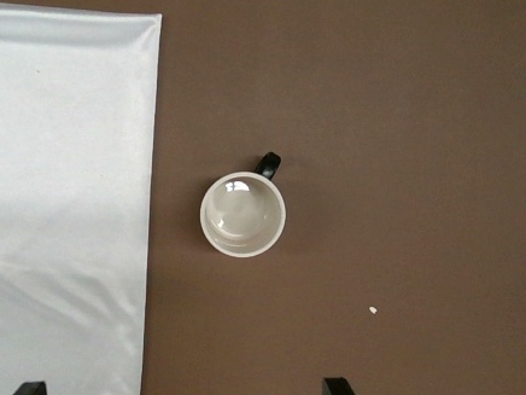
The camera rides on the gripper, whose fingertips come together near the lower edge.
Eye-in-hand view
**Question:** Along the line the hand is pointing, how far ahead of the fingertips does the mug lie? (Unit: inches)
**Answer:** 17 inches

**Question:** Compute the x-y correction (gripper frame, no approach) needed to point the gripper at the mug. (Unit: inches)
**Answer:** right by 2 inches, up by 0 inches

